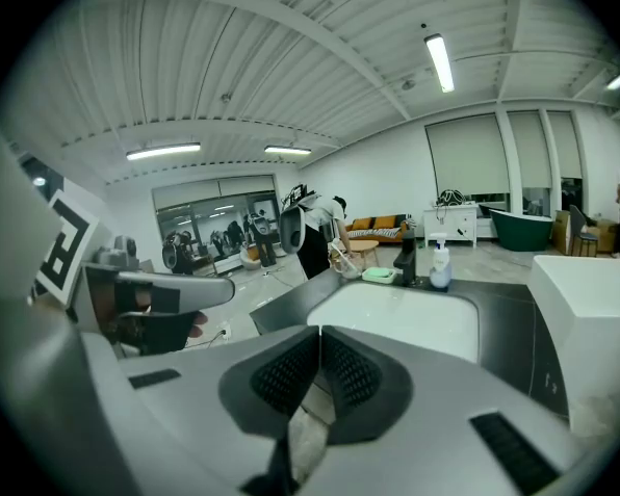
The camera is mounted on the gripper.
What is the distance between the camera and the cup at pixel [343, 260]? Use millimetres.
About 652mm from the camera.
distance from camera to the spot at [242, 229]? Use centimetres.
Roughly 450.1cm.
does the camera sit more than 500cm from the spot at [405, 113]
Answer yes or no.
no
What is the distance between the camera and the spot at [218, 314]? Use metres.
1.956m or so.
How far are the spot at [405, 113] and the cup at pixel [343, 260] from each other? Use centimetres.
~349.7cm
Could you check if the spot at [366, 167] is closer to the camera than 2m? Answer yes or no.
no
